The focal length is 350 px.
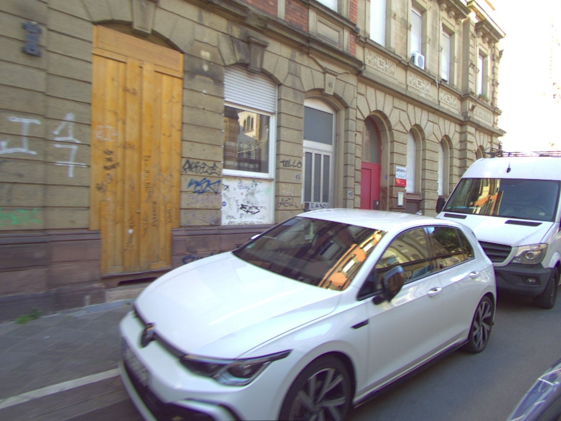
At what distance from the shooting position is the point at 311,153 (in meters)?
7.91

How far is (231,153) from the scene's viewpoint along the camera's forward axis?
6.90 m

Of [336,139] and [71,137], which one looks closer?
[71,137]

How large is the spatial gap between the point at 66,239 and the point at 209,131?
269 cm

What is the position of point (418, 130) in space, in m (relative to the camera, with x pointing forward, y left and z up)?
(11.11, -4.34, 2.43)

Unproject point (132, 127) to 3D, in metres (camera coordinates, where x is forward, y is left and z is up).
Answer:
(4.99, 2.16, 1.17)

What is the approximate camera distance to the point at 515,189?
7.38 meters

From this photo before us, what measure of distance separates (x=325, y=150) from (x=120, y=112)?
477cm

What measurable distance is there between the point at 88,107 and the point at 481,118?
1370cm

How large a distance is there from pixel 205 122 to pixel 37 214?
278cm

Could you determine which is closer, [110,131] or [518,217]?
[110,131]

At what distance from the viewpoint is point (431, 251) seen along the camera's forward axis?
4272mm

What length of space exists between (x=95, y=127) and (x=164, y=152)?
3.36 ft

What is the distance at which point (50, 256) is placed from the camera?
13.8 ft

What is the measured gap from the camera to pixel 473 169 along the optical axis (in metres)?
7.30

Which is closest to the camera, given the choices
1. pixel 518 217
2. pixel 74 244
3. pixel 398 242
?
pixel 398 242

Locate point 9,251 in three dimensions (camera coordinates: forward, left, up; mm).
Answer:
(3912, 3121, -449)

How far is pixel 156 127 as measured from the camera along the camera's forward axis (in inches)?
207

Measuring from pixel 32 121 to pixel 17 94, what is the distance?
12.3 inches

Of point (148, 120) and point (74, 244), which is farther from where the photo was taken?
point (148, 120)

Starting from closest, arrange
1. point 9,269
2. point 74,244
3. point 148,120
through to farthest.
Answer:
point 9,269 < point 74,244 < point 148,120

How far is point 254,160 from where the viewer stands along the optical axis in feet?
24.0

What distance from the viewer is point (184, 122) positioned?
5503 mm
